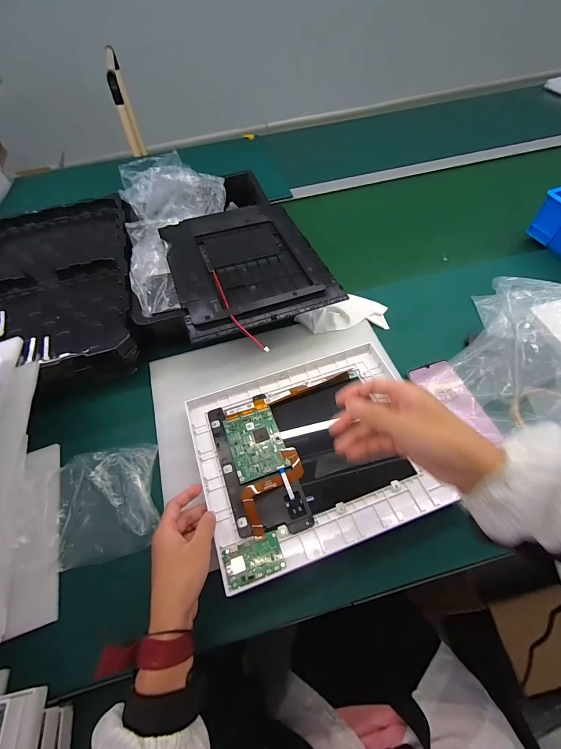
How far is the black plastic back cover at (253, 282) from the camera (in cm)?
55.7
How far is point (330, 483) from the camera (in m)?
0.43
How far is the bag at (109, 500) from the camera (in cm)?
42.5
